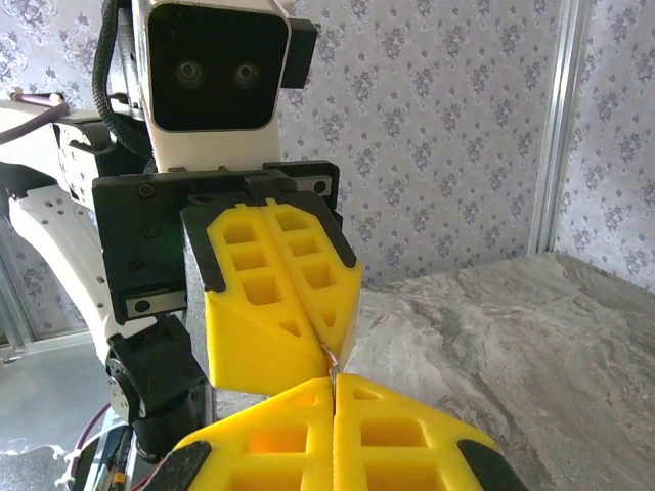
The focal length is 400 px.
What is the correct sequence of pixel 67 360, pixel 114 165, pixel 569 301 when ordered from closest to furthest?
pixel 114 165 → pixel 67 360 → pixel 569 301

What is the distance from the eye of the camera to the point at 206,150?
0.152m

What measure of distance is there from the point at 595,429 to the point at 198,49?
1.690ft

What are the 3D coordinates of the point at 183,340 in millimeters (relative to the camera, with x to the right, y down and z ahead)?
(-144, 94, 396)

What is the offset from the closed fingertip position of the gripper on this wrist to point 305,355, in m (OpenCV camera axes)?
(-0.007, -0.007, 0.011)

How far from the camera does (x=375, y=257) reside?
2.635 ft

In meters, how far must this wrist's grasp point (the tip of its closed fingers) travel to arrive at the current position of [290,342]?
0.019

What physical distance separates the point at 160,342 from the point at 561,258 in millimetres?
773

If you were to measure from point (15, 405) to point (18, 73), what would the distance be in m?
0.447

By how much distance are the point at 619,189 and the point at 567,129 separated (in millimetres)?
160

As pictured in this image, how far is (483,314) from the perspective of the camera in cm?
64.3

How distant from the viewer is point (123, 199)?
0.136 metres

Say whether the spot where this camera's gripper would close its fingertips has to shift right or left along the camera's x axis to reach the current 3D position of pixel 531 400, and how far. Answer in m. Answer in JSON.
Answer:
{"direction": "right", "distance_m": 0.239}

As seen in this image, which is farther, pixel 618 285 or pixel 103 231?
pixel 618 285

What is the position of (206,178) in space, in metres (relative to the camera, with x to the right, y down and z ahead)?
(-0.045, -0.025, 0.145)

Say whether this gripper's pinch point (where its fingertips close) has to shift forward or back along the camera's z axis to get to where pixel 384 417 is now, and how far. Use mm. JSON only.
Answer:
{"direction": "back", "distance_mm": 21}

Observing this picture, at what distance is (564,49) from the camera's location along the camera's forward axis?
74.6cm

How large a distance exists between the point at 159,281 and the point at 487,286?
67.4 cm

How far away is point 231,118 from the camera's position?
0.144 metres

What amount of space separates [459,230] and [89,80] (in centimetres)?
70.5

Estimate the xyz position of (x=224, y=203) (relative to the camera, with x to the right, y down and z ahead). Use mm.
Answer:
(-37, -15, 142)

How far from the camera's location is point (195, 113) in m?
0.138

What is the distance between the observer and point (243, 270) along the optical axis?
118 millimetres

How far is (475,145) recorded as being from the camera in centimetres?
78.1

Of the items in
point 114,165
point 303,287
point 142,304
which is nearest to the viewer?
point 303,287

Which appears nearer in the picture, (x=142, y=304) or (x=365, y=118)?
(x=142, y=304)

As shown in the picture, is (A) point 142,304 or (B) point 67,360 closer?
(A) point 142,304
